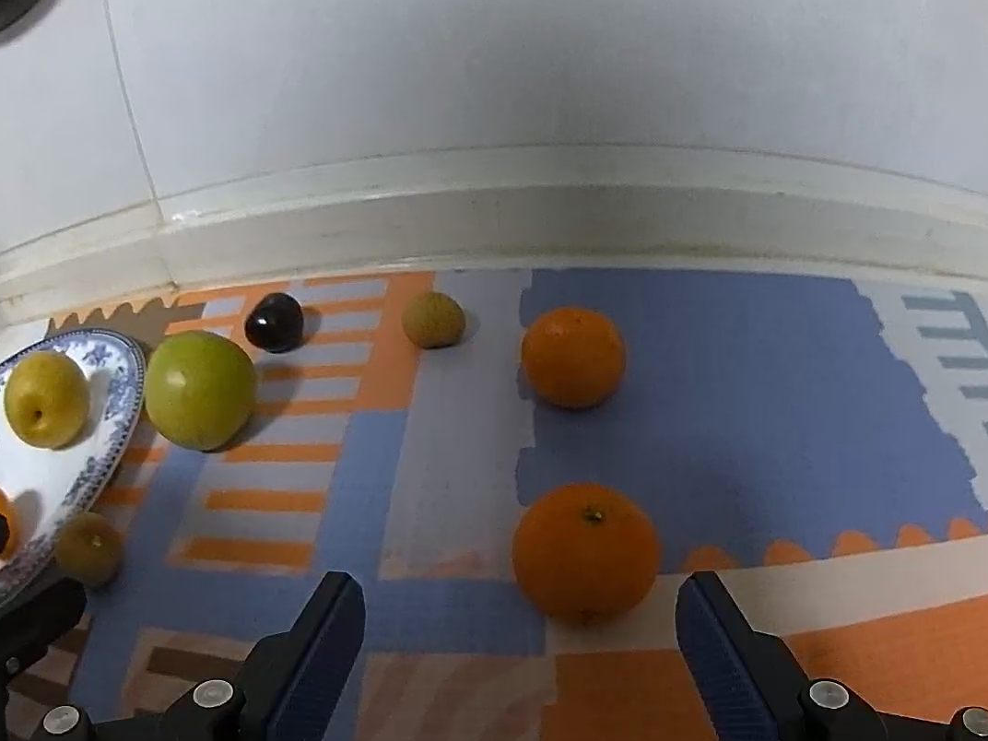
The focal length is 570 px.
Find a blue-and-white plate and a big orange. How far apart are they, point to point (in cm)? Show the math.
Blue-and-white plate: at (48, 484), depth ≈ 19.8 cm
Big orange: at (585, 550), depth ≈ 14.3 cm
Difference across the image ≈ 23.8 cm
Depth difference = 19.8 − 14.3 = 5.5 cm
Total distance = √(difference across the image² + depth difference²) = √(23.8² + 5.5²) = 24.4 cm
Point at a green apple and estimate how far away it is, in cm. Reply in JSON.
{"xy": [48, 396], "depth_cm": 19.5}
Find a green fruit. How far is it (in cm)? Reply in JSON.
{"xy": [201, 376], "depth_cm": 19.1}
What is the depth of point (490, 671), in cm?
14.9
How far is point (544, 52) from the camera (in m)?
0.25
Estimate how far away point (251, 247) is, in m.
0.31
